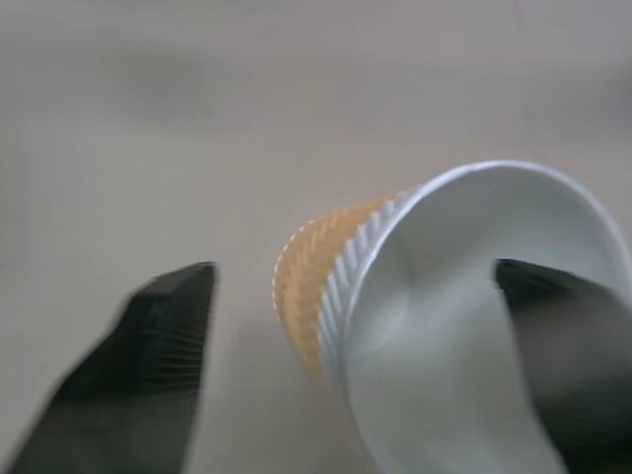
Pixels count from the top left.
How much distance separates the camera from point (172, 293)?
7.6 cm.
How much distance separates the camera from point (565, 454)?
7.5 cm.
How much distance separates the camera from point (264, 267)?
16.7 cm.
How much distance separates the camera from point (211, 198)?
16.4 cm.
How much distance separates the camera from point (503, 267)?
9.9 cm.
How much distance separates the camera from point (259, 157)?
17.0 cm.
